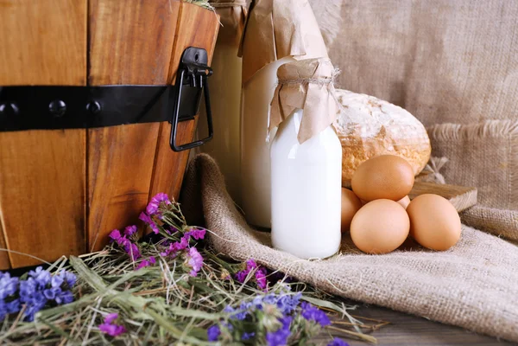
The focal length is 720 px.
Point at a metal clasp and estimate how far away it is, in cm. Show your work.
Position in the image: (191, 94)
Endpoints: (185, 150), (195, 47)
Size in pixels = sqrt((195 - 185)**2 + (150 - 47)**2) = 103 px
Actual size ~ 8.7 cm
Depth = focal length * actual size / size in pixels = 720 * 8.7 / 103 = 60.8 cm
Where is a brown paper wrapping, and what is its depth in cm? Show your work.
Position in the image: (306, 96)
Endpoints: (299, 142), (312, 59)
Size in pixels = sqrt((312 - 299)**2 + (142 - 59)**2) = 84 px
Actual size ~ 6.9 cm
Depth = focal length * actual size / size in pixels = 720 * 6.9 / 84 = 59.1 cm
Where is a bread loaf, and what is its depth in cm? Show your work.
Position in the image: (378, 133)
Endpoints: (337, 119), (431, 150)
Size in pixels = sqrt((431 - 337)**2 + (150 - 119)**2) = 99 px
Actual size ~ 10.7 cm
Depth = focal length * actual size / size in pixels = 720 * 10.7 / 99 = 77.8 cm
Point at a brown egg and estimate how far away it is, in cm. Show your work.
Position in the image: (382, 178)
Endpoints: (350, 183), (413, 173)
Size in pixels = sqrt((413 - 350)**2 + (183 - 173)**2) = 64 px
Actual size ~ 5.7 cm
Depth = focal length * actual size / size in pixels = 720 * 5.7 / 64 = 64.1 cm
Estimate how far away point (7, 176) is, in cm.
53.8
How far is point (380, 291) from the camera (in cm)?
54.7
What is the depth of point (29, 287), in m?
0.51
